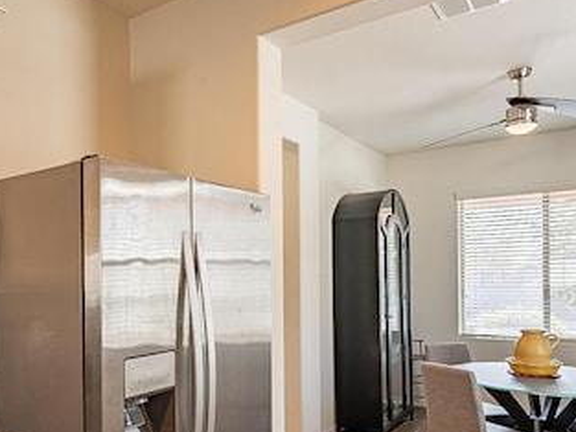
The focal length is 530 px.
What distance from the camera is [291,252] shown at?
446cm

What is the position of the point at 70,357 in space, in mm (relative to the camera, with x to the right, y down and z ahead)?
(-655, 425, 1490)

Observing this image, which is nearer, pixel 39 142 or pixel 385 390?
pixel 39 142

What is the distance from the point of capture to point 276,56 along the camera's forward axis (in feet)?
8.76

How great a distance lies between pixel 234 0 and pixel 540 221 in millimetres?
4415

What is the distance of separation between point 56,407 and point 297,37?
6.21 ft

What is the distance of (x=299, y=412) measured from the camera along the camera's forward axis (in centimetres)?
419

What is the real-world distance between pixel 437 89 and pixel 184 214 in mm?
3116

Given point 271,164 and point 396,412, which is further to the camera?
point 396,412

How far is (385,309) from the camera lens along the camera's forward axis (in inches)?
197

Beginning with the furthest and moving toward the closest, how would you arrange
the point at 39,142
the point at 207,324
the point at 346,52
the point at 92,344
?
the point at 346,52
the point at 39,142
the point at 207,324
the point at 92,344

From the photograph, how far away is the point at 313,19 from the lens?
242cm

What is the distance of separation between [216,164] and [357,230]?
2724 mm

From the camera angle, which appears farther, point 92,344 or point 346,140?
point 346,140

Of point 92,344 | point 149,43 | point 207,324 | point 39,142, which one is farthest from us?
point 149,43

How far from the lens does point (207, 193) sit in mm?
1955

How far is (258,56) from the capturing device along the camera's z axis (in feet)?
8.26

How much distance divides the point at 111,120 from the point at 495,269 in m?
4.64

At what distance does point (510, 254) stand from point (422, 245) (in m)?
0.88

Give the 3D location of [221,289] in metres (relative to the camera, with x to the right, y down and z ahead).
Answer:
(-0.26, 0.28, 1.98)

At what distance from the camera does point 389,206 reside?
5.25 m

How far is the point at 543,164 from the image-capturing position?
5.92 m

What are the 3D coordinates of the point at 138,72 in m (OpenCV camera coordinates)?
(-0.81, -0.76, 2.86)
